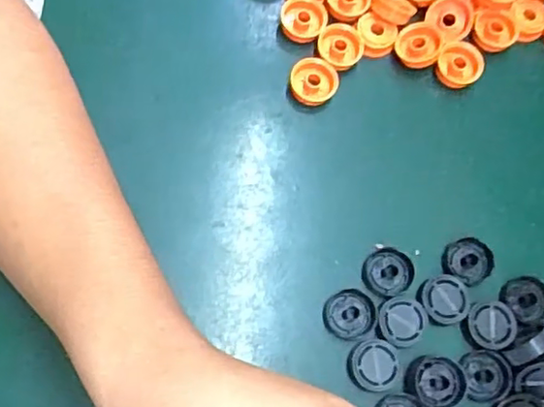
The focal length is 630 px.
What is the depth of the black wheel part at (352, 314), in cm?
31.9
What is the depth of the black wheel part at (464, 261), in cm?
32.9
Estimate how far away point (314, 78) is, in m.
0.341
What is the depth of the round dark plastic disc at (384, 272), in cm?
32.5
